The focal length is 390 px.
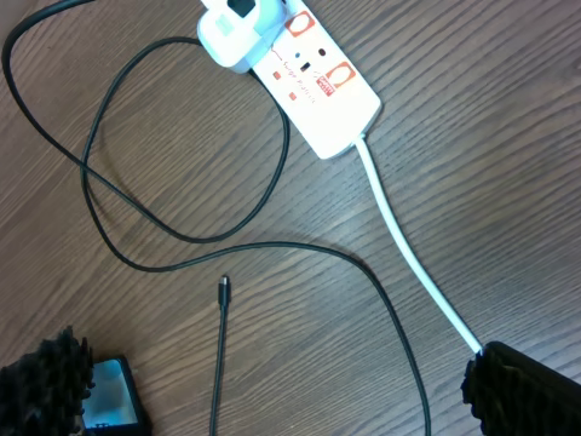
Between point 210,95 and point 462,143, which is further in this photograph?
point 210,95

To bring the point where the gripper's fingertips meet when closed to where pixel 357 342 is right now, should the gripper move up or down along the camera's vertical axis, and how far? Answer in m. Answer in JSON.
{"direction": "down", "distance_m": 0.076}

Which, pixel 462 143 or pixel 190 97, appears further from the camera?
pixel 190 97

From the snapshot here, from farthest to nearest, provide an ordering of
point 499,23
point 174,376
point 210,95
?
point 174,376, point 210,95, point 499,23

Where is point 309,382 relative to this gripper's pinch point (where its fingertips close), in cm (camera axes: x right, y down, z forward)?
(1.8, 11.9, 27.4)

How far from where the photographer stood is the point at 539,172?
297mm

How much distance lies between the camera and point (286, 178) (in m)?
0.355

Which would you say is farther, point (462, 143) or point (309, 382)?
point (309, 382)

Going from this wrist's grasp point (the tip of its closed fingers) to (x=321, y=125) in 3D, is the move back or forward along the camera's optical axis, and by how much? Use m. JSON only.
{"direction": "forward", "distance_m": 0.221}

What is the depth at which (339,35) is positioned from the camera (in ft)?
1.076

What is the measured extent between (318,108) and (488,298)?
20.5 cm

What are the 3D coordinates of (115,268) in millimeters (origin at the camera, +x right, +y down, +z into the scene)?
(-187, 54, 419)

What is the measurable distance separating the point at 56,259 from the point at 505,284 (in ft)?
1.493

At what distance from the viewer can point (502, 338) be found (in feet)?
1.037

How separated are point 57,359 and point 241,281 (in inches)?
11.77

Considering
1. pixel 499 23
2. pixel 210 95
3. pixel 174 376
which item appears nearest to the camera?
pixel 499 23

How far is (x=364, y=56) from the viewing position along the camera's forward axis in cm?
32.4

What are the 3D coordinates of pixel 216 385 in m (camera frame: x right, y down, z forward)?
(-0.075, 0.170, 0.397)

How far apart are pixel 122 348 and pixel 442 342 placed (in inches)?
12.93

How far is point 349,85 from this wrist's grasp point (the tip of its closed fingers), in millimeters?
257

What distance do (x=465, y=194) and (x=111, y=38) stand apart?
36.7 centimetres

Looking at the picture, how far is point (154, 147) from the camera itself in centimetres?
39.0

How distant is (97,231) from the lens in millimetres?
421

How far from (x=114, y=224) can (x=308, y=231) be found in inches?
8.28

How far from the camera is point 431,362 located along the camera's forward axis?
335 millimetres

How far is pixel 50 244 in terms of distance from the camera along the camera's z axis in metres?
0.442

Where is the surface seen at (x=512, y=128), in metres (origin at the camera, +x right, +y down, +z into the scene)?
(0.170, -0.068, 0.299)
